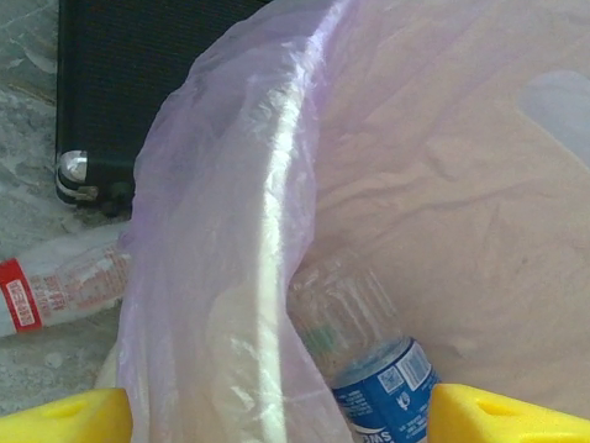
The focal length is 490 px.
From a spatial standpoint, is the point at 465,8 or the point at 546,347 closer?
the point at 465,8

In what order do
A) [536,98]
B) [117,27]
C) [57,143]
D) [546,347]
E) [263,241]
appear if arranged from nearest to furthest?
[263,241] < [536,98] < [546,347] < [57,143] < [117,27]

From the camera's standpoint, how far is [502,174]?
25.0 centimetres

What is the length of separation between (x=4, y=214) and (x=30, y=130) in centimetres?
7.1

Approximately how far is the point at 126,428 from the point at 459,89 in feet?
0.606

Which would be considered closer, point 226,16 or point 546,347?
point 546,347

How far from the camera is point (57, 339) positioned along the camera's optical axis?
1.019 feet

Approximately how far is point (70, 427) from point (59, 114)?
1.016ft

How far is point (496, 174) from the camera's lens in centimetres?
25.1

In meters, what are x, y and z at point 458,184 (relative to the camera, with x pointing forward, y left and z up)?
(0.260, -0.086, 0.019)

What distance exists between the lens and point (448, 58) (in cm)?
19.1

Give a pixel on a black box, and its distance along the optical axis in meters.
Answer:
(141,70), 0.350 meters

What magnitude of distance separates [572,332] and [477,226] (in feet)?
0.242

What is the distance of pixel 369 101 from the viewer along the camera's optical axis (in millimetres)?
201

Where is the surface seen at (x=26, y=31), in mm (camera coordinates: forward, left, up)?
(383, 218, 155)

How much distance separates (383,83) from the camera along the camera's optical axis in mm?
192

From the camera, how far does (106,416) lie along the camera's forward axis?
80mm

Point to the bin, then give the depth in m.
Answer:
[462, 182], 0.258 m

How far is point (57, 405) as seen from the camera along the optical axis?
79mm

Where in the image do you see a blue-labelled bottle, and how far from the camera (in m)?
(382,379), 0.282 m

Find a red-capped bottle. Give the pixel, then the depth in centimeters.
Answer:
(5, 305), 27.6 centimeters
